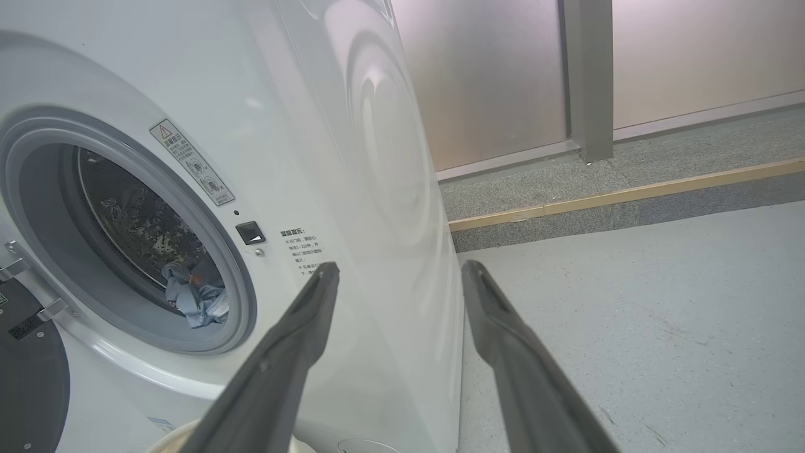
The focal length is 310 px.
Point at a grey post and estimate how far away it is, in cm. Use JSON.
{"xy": [588, 75], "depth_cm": 91.3}
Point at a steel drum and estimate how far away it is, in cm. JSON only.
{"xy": [138, 220], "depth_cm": 48.1}
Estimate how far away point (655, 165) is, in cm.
88.3
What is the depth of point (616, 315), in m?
0.638
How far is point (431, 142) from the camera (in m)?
1.179
